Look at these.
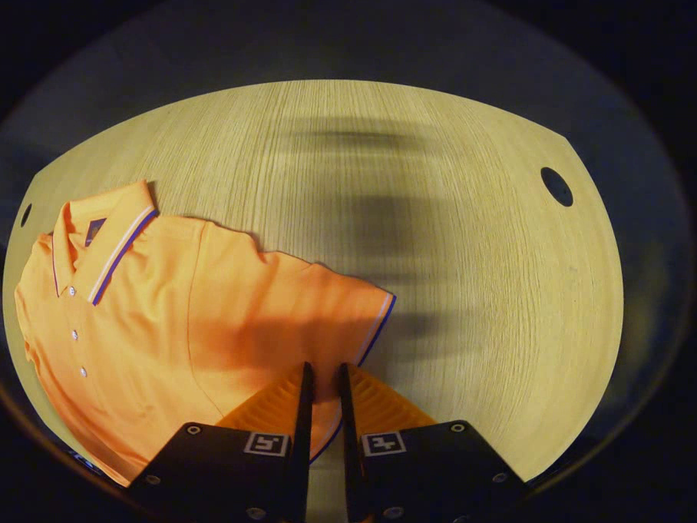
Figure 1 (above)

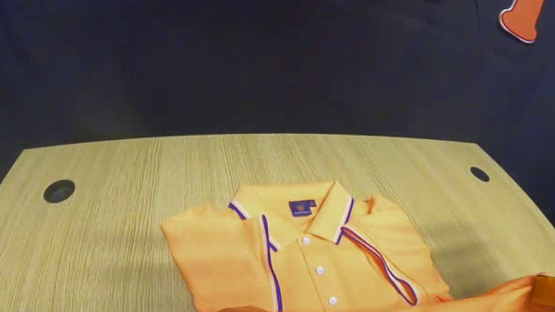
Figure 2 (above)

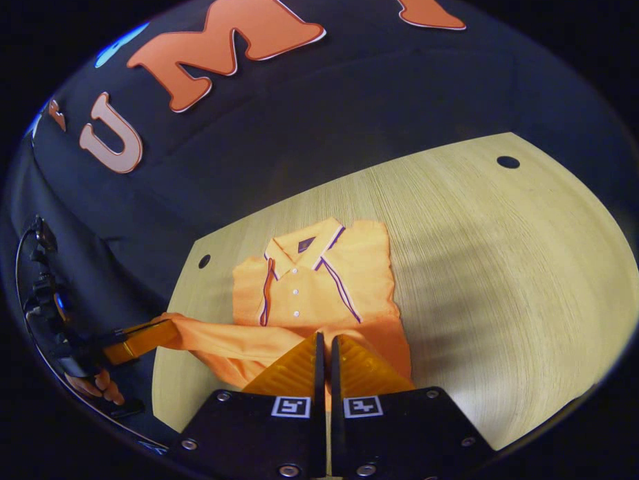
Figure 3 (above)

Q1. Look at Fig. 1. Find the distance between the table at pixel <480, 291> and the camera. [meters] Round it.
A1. Looks like 0.15 m.

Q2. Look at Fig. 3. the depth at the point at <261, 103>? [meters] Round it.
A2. About 0.35 m.

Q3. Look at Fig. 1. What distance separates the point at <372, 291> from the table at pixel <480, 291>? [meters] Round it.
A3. Straight line: 0.08 m.

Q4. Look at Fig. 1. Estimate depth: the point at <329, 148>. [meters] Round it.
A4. The point at <329, 148> sits about 0.17 m away.

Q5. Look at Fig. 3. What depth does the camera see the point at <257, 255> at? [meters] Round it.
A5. Roughly 0.47 m from the viewpoint.

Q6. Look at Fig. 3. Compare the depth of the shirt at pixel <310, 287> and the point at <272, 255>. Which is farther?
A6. The point at <272, 255> is the more distant one.

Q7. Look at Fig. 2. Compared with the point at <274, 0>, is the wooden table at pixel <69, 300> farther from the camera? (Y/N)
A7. N

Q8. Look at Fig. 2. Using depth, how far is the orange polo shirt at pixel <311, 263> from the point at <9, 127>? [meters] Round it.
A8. Approximately 0.61 m.

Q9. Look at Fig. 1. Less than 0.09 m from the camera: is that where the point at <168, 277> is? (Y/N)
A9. N

